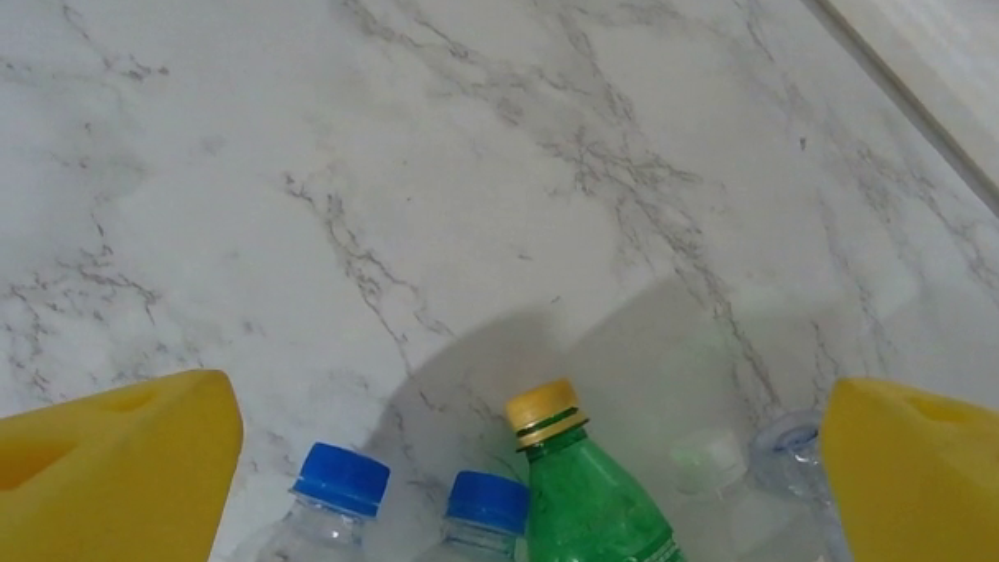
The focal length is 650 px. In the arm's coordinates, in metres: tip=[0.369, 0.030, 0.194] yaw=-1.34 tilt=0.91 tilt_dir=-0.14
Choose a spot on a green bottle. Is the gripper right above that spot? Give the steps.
Green bottle: at (603, 548)
Spot straight below the gripper: (336, 406)
Error right in the image ≈ 0.088 m
Error up in the image ≈ -0.046 m
Image right, in the arm's axes = (cos(yaw), sin(yaw)) = (cos(-1.34), sin(-1.34)) = (0.229, -0.973)
Image up, in the arm's axes = (-sin(yaw), cos(yaw)) = (0.973, 0.229)
Move = error right × image right + error up × image up = 0.088 × (0.229, -0.973) + (-0.046) × (0.973, 0.229) = (-0.025, -0.096) m
Target = tip + move = (0.369, 0.030) + (-0.025, -0.096) = (0.344, -0.066) m
Distance to move = √((-0.025)² + (-0.096)²) = 0.099 m
Lined up (within 0.02 m)? 0.099 ≥ 0.02, so no
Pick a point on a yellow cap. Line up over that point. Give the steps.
Yellow cap: at (552, 400)
Spot straight below the gripper: (336, 406)
Error right in the image ≈ 0.077 m
Error up in the image ≈ 0.004 m
Image right, in the arm's axes = (cos(yaw), sin(yaw)) = (cos(-1.34), sin(-1.34)) = (0.229, -0.973)
Image up, in the arm's axes = (-sin(yaw), cos(yaw)) = (0.973, 0.229)
Move = error right × image right + error up × image up = 0.077 × (0.229, -0.973) + 0.004 × (0.973, 0.229) = (0.022, -0.074) m
Target = tip + move = (0.369, 0.030) + (0.022, -0.074) = (0.391, -0.044) m
Distance to move = √(0.022² + (-0.074)²) = 0.077 m
Lined up already (within 0.02 m)? 0.077 ≥ 0.02, so no
